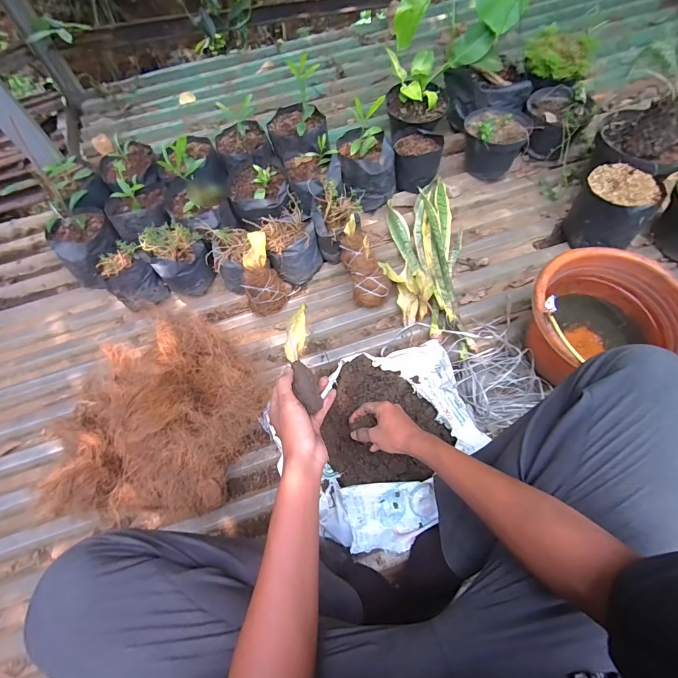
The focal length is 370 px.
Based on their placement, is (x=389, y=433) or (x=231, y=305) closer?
(x=389, y=433)

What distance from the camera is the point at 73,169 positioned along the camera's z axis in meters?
0.955

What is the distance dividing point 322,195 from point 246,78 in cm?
78.9

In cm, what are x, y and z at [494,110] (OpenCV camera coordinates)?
(43.1, -63.5, 102.9)

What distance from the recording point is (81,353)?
2.952 ft

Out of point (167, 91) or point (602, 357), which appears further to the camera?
point (167, 91)

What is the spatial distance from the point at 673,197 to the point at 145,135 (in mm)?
1481

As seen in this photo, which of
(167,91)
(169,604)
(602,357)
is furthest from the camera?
(167,91)

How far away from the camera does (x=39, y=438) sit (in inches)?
32.39

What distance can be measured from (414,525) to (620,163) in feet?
2.994

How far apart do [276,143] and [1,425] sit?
0.932 metres

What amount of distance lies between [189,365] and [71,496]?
30.0 cm

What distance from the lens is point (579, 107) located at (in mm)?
1000

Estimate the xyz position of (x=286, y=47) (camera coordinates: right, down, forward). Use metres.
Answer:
(-0.200, -1.119, 1.419)

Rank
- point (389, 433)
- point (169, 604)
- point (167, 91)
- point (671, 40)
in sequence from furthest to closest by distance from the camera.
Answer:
1. point (167, 91)
2. point (671, 40)
3. point (389, 433)
4. point (169, 604)

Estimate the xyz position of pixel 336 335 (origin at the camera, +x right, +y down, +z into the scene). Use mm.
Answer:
(-7, -8, 890)

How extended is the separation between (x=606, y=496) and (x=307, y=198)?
82.4 cm

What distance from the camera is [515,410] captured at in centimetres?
74.3

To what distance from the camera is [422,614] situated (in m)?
0.605

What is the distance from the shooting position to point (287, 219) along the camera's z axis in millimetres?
917

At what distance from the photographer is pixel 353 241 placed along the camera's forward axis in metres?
0.866

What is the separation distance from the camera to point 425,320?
2.825ft
